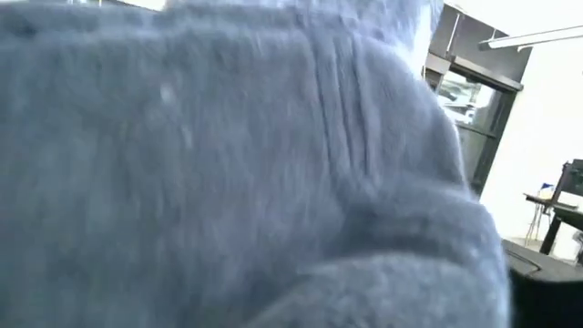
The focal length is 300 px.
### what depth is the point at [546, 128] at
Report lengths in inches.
approx. 172.5 in

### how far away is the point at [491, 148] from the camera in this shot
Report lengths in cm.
approx. 489.3 cm

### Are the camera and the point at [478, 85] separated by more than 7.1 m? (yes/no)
no

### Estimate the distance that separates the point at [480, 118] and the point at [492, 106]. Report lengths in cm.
approx. 27.4 cm

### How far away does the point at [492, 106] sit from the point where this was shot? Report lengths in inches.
approx. 188.3 in

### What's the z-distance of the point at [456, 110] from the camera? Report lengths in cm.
approx. 474.3 cm

